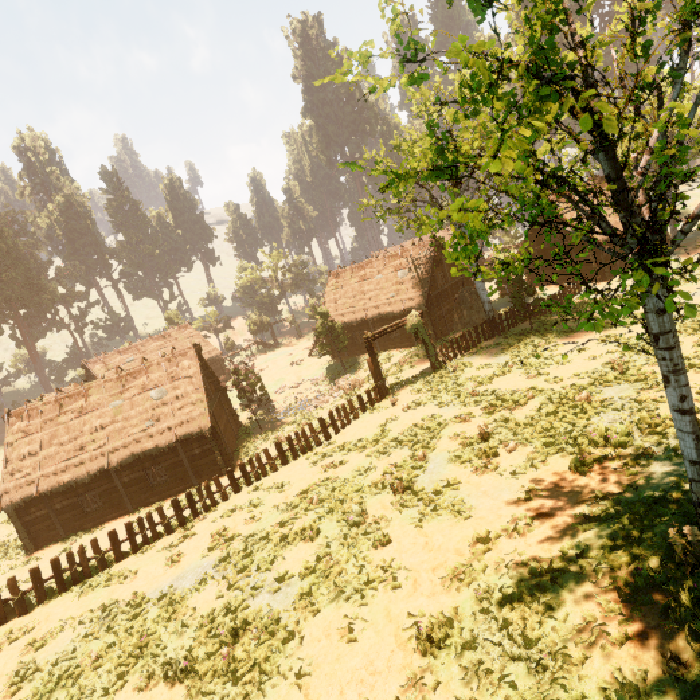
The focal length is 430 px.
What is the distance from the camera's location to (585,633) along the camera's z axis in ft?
23.4

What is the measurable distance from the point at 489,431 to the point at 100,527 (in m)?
23.2

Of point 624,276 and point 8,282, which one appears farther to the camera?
point 8,282

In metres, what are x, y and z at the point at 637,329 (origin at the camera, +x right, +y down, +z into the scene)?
(13.65, -0.97, 20.67)

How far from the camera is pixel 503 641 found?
7642mm

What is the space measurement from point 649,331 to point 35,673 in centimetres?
1695

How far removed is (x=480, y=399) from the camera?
61.5ft

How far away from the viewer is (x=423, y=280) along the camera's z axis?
113ft

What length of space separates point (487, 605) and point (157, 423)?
22.5 meters

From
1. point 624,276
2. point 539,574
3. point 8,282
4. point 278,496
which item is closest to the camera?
point 624,276

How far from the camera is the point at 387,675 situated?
828 cm

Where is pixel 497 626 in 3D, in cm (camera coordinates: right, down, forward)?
(266, 499, 795)

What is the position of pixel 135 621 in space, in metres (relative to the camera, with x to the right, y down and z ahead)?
(-6.35, 7.99, 12.78)

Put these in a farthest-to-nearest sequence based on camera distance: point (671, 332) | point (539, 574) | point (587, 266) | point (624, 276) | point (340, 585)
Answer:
point (587, 266)
point (340, 585)
point (539, 574)
point (671, 332)
point (624, 276)

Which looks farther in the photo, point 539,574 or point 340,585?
point 340,585

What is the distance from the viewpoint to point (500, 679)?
282 inches

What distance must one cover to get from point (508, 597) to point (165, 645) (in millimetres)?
8913

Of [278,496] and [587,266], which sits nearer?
[278,496]

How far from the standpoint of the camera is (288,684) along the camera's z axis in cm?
902

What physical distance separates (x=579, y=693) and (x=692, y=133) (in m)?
7.50

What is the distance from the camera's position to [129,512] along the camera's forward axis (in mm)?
25917

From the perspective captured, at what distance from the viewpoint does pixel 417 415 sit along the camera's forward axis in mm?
19724

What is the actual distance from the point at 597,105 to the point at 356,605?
10.6m
